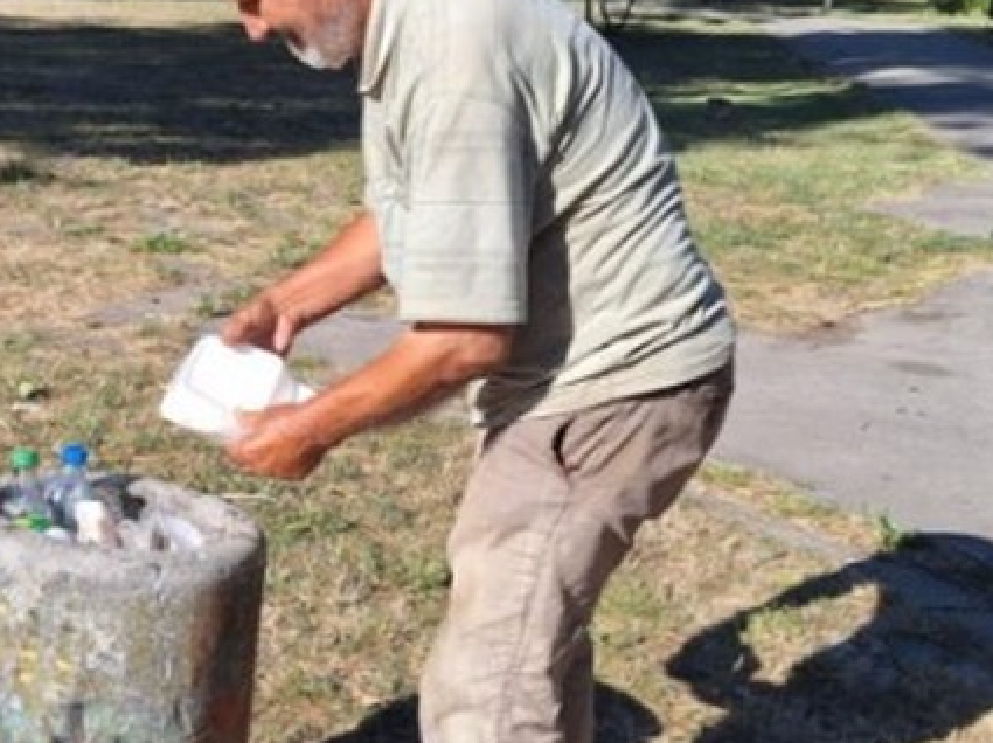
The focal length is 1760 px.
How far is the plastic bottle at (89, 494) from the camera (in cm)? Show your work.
Edges: (82, 442), (82, 543)
Real size ≈ 15.3 cm
Size in pixels = 543 − 442 = 101 px
Distance = focal length × real size / size in pixels = 1760 × 15.3 / 101 = 266.6 cm
